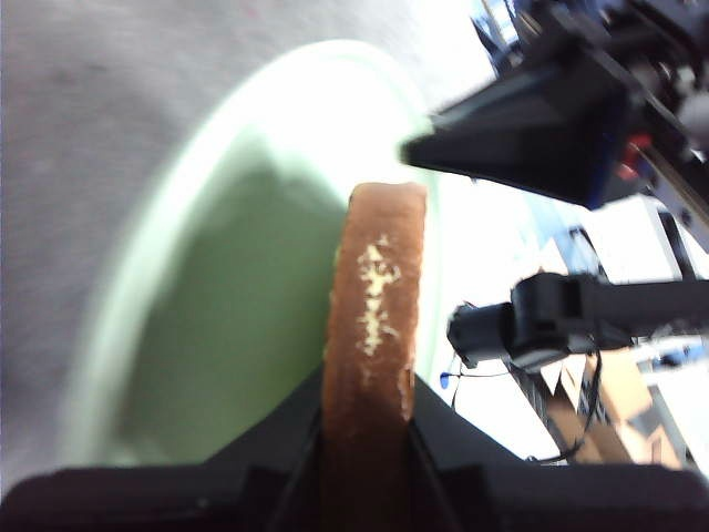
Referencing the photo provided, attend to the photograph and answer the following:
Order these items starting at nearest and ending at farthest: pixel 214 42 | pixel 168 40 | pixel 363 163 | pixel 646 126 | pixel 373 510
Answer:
pixel 373 510 < pixel 646 126 < pixel 363 163 < pixel 168 40 < pixel 214 42

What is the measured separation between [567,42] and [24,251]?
10.86 inches

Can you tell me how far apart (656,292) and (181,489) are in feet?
1.515

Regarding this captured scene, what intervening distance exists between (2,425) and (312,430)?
0.728ft

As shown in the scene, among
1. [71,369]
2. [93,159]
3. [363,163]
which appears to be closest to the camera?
[363,163]

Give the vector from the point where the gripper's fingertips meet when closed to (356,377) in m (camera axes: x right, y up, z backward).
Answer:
(-0.001, 0.008, 0.046)

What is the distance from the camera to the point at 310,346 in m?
0.223

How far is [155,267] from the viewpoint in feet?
0.500

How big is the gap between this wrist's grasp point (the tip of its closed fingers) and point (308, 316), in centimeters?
9.3

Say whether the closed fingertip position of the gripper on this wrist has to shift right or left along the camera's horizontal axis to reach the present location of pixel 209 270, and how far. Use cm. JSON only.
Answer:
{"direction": "left", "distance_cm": 5.6}

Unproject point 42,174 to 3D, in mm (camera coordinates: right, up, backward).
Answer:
(-173, 50, -273)

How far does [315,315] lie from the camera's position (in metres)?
0.225

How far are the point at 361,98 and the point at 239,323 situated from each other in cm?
12.0

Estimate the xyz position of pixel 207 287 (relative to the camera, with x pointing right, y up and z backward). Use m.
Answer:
(-0.057, -0.008, -0.185)

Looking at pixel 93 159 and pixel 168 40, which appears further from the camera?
pixel 168 40

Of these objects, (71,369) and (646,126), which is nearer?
(646,126)

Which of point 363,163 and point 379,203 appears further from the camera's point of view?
point 363,163

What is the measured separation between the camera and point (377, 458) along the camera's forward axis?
0.088 meters

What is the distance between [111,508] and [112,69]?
0.330 metres

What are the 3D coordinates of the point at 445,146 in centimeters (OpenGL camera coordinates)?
(3.5, 5.0, -21.1)

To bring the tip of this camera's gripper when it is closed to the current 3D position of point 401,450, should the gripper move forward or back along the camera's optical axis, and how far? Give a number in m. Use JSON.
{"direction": "back", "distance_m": 0.044}

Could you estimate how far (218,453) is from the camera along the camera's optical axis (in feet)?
0.272

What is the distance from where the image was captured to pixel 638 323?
16.72 inches

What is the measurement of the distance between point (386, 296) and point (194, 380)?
120 mm

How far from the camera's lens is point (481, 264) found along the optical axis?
643mm

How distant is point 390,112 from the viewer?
24.8cm

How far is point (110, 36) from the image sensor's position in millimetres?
320
